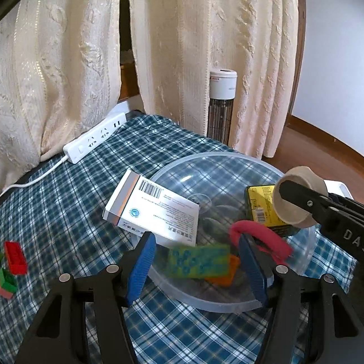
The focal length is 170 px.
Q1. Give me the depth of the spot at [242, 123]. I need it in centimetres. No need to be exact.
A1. I'd estimate 82 centimetres.

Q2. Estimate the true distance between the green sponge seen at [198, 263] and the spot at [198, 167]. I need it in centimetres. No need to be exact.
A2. That's roughly 17 centimetres.

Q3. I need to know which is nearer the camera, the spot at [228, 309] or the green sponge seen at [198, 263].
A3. the spot at [228, 309]

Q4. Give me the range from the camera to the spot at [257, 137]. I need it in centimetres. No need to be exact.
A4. Around 116 centimetres.

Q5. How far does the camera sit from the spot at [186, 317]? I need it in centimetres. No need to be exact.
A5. Depth: 13 centimetres.

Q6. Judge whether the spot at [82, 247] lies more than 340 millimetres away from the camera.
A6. no

